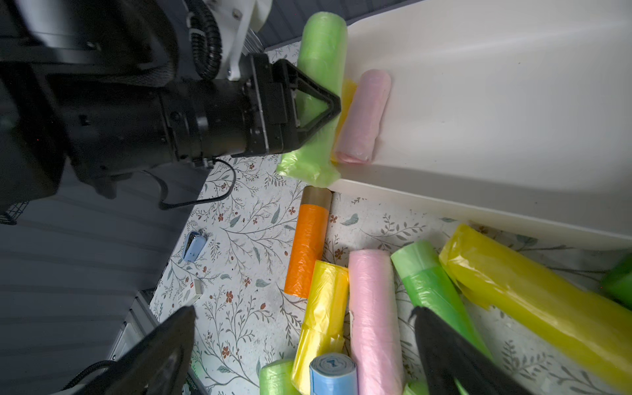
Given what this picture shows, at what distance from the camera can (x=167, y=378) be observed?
8.1 cm

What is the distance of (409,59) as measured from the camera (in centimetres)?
35.5

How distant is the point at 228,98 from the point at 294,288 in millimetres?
227

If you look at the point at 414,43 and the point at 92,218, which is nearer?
the point at 414,43

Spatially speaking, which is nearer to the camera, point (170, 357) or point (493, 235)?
point (170, 357)

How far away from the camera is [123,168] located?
5.17 inches

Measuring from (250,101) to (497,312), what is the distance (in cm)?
28.6

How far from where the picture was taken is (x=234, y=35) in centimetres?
16.6

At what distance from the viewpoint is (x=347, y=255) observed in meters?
0.312

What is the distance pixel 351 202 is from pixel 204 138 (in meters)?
0.238

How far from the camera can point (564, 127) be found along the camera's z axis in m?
0.231

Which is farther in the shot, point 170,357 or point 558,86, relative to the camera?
point 558,86

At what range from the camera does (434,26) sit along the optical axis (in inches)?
11.98

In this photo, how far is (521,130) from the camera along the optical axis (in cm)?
25.0

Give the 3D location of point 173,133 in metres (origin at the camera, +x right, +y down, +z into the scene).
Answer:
(-0.083, -0.035, 0.139)

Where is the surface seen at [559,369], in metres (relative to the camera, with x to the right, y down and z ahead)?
(0.208, 0.134, 0.182)

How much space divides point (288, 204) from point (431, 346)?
331mm
